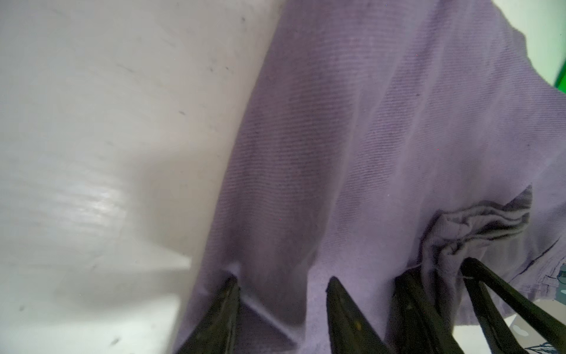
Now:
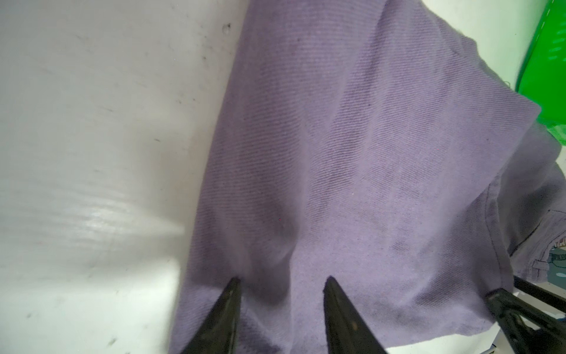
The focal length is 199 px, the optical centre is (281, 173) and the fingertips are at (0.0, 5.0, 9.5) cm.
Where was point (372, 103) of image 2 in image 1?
[420, 93]
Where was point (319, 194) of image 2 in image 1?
[351, 191]
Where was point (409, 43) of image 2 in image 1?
[466, 28]
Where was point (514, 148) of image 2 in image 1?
[554, 157]
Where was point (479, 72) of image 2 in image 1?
[530, 70]
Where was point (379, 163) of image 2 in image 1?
[416, 163]
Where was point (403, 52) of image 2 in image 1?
[459, 37]
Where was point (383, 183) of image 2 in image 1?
[416, 185]
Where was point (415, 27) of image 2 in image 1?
[475, 9]
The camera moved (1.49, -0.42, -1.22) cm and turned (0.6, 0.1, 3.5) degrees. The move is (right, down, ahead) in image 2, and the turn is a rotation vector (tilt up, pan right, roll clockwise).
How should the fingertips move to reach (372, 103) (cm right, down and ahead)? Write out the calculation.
Same point in image 1: (420, 93)
Lens distortion: small
Without the rotation = (420, 93) rotated by (-0.6, -0.1, -3.5) degrees = (414, 87)
Parallax in x = 414 - 372 = 42 px
Pixels from centre = 414 - 281 = 133 px
Depth = (focal length · move right - pixels from centre · move ahead) / parallax = (199 · 1.49 - 133 · (-1.22)) / 42 = (296.51 - (-162.26)) / 42 = 458.77 / 42 = 10.9 cm
Right of the camera ≈ 5.0 cm
Down from the camera ≈ -3.6 cm
Offset = (right, down, depth) - fingertips = (5.0, -3.6, 10.9) - (0.0, 5.0, 9.5) = (5.0, -8.6, 1.4) cm
Would the fingertips close on that exact spot? no
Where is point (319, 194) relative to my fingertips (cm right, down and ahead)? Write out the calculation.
Same point in image 1: (351, 191)
Lens distortion: small
Without the rotation = (351, 191) rotated by (-0.6, -0.1, -3.5) degrees = (352, 189)
Parallax in x = 352 - 319 = 33 px
Pixels from centre = 352 - 281 = 71 px
Depth = (focal length · move right - pixels from centre · move ahead) / parallax = (199 · 1.49 - 71 · (-1.22)) / 33 = (296.51 - (-86.62)) / 33 = 383.13 / 33 = 11.6 cm
Right of the camera = (x - centre x) · depth / focal length = (319 - 281) · 11.6 / 199 = 2.2 cm
Down from the camera = (y - centre y) · depth / focal length = (194 - 173) · 11.6 / 199 = 1.2 cm
Offset = (right, down, depth) - fingertips = (2.2, 1.2, 11.6) - (0.0, 5.0, 9.5) = (2.2, -3.8, 2.1) cm
Would the fingertips close on that exact spot? no
